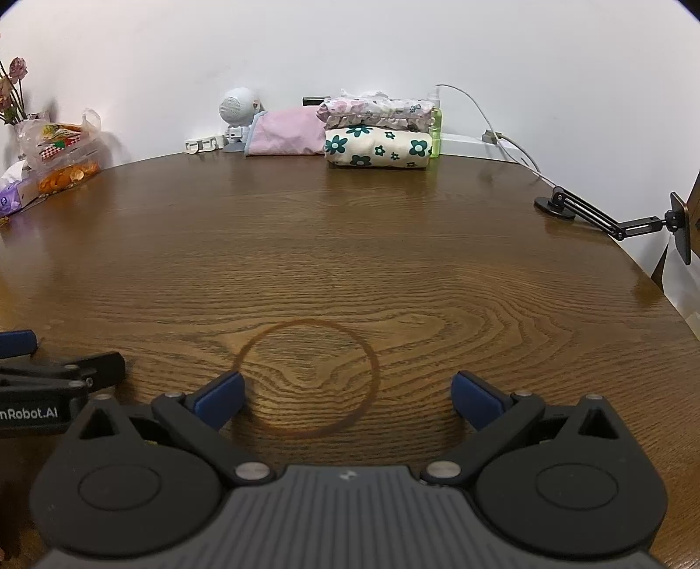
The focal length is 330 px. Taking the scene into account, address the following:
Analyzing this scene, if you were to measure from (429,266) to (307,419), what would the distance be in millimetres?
148

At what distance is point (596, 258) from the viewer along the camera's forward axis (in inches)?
10.35

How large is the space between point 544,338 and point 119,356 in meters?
0.25

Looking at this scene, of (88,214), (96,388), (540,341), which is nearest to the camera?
(96,388)

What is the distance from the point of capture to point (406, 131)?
406 millimetres

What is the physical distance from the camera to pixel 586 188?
0.61 meters

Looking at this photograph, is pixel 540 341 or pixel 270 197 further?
pixel 270 197

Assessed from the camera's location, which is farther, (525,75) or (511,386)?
(525,75)

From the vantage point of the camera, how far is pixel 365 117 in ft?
1.27

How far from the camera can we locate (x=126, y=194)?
416mm

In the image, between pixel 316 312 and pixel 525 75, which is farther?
pixel 525 75

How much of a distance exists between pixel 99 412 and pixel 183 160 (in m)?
0.64

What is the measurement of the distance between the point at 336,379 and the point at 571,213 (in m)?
0.37

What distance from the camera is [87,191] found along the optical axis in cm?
47.7

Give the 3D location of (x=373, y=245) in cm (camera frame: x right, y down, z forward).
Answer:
(1.8, -4.4, 26.3)

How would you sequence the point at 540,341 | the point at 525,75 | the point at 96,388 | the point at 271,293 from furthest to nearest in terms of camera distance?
the point at 525,75 → the point at 271,293 → the point at 540,341 → the point at 96,388

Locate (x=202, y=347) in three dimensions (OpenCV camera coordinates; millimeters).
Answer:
(-86, 27, 174)

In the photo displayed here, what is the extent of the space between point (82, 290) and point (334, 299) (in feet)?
0.74

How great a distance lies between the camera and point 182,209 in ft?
1.10

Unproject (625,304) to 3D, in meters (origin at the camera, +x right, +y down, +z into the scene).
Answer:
(0.234, 0.004, 0.206)

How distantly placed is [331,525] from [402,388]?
116 millimetres

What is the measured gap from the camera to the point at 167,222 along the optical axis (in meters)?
0.31

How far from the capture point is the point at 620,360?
0.16 metres
